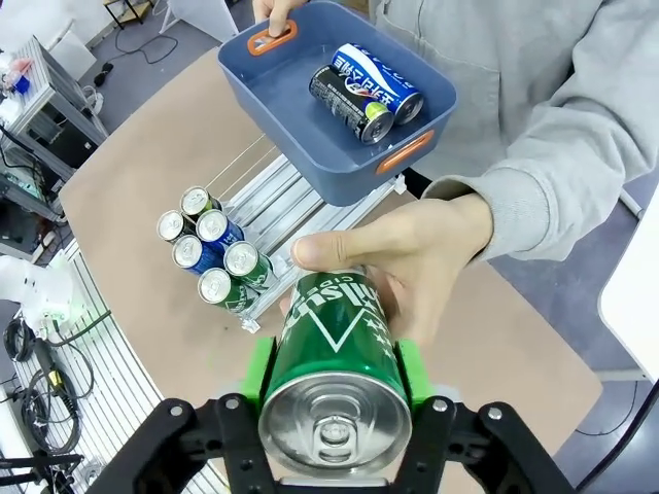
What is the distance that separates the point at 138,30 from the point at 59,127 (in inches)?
45.08

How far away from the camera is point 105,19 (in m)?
2.274

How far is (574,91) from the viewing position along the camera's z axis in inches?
11.99

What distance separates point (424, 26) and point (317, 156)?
0.226 metres

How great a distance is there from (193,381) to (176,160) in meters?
0.476

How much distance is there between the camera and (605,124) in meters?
0.269

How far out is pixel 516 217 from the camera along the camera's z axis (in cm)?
25.4

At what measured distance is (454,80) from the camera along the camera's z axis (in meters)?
0.427

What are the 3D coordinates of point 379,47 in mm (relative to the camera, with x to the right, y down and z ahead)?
(66, -274, 429)

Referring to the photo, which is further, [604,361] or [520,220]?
[604,361]

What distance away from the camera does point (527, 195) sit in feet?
0.842

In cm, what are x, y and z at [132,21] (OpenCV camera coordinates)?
(-166.0, -199.7, 236.3)

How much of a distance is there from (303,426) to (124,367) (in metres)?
0.867

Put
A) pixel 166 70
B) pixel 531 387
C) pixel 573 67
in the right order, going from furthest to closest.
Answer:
pixel 166 70
pixel 531 387
pixel 573 67

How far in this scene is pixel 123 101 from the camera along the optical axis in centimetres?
206.9

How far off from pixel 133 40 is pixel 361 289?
3138 mm

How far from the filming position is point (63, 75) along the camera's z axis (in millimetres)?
1748

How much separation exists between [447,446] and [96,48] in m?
3.569

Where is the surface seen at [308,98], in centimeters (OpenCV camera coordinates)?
(-2.8, -21.7, 47.3)

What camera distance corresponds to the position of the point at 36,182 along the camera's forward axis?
1.741m

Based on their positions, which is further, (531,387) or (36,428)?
(36,428)

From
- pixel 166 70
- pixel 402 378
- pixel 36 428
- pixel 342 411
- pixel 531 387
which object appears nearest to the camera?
pixel 342 411

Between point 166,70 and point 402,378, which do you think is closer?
point 402,378
